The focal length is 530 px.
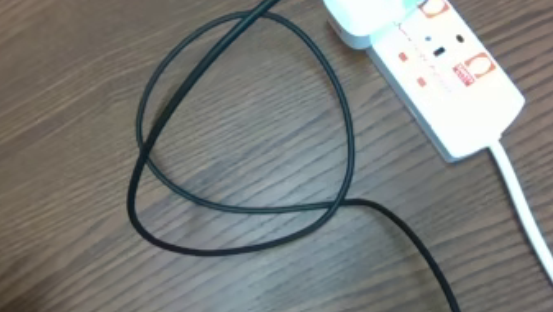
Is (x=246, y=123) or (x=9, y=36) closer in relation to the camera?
(x=246, y=123)

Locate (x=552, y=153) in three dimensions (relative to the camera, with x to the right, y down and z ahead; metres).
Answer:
(0.193, -0.001, 0.385)

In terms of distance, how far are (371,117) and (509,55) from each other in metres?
0.109

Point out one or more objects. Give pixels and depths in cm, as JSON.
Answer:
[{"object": "socket", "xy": [445, 61], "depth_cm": 37.9}]

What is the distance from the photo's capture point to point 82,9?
0.446 metres

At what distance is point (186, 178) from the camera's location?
1.337 feet

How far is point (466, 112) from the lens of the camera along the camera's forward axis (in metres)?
0.372

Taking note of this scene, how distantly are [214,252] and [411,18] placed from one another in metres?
0.218

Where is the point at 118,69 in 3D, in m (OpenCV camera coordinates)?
(-0.129, -0.070, 0.431)

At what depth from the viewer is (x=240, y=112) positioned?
414 mm

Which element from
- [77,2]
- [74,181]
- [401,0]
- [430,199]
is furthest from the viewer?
[77,2]

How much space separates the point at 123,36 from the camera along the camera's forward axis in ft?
1.432

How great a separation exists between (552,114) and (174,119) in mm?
277

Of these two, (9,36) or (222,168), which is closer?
(222,168)

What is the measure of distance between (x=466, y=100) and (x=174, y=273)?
9.52 inches

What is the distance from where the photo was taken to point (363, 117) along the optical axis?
1.324 feet

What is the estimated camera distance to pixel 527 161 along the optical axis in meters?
0.385

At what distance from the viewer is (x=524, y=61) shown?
1.312 feet
